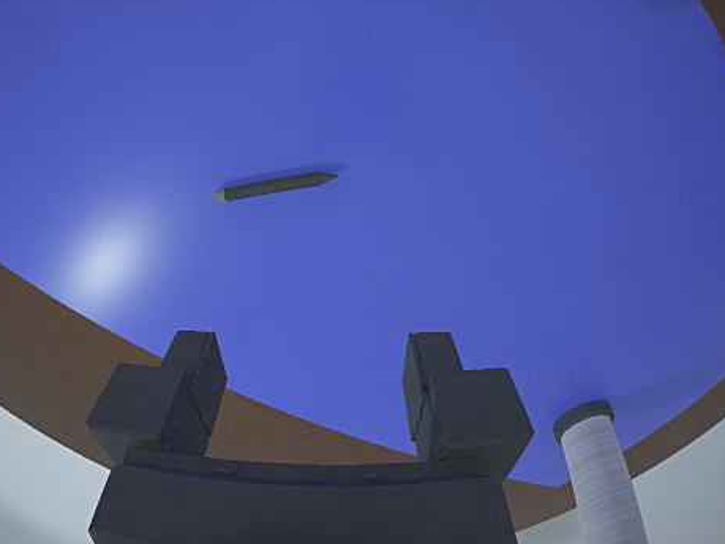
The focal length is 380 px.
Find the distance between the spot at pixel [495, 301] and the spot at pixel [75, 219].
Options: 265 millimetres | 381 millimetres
381 millimetres
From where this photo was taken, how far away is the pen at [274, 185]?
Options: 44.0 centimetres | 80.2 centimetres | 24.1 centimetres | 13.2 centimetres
24.1 centimetres
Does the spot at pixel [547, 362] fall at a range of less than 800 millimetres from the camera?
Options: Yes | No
Yes
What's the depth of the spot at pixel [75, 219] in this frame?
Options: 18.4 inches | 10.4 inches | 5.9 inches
10.4 inches
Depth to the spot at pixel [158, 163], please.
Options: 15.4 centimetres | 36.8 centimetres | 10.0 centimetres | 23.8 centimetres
23.8 centimetres
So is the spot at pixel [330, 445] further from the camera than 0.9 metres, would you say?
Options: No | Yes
Yes
